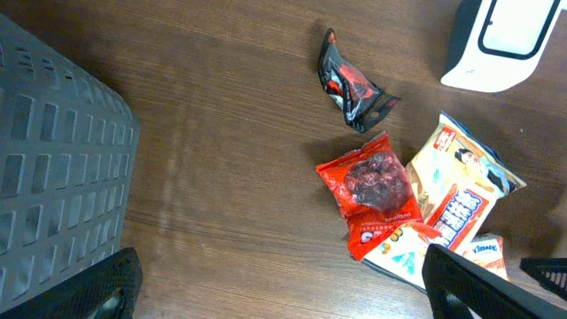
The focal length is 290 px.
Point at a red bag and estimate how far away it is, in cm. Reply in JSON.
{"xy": [372, 190], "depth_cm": 34.4}
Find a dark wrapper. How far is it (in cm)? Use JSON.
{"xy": [354, 84], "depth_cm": 36.9}
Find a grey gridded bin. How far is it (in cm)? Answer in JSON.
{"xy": [53, 159], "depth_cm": 21.0}
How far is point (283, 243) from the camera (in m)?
0.39
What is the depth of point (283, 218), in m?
0.39
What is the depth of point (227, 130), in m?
0.39
